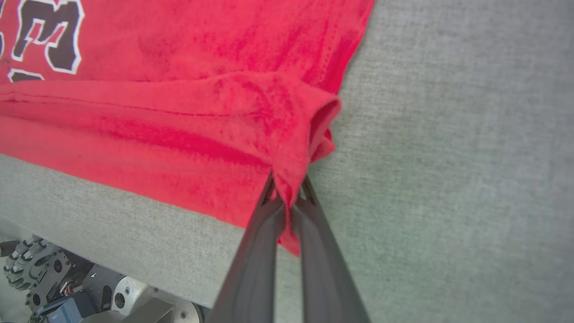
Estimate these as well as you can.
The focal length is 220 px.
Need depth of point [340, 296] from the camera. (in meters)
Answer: 0.052 meters
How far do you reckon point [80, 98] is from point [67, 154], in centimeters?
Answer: 4.5 centimeters
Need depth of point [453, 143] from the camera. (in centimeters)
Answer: 9.0 centimeters
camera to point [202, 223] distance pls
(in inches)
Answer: 4.6 inches
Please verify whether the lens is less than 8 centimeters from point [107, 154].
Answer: no
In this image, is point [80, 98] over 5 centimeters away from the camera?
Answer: yes
